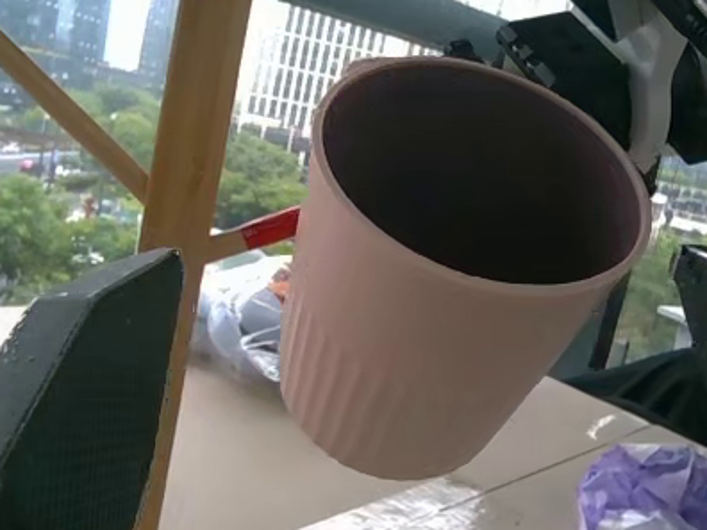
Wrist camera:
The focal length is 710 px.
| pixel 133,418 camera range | 8 cm |
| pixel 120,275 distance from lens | 8 cm |
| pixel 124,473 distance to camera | 8 cm |
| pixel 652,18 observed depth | 22 cm |
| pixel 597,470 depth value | 48 cm |
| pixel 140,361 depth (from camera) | 9 cm |
